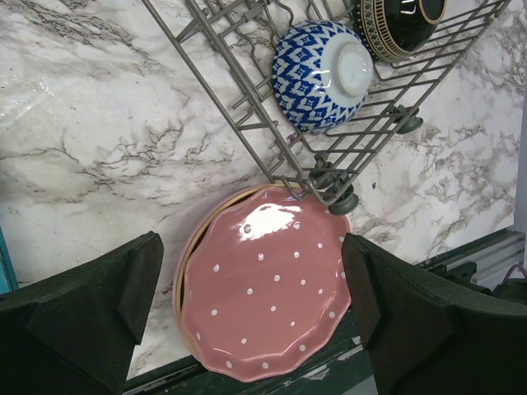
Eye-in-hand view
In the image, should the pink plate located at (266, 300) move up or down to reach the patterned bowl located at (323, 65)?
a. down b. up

b

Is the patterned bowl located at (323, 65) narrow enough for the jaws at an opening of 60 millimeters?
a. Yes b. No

b

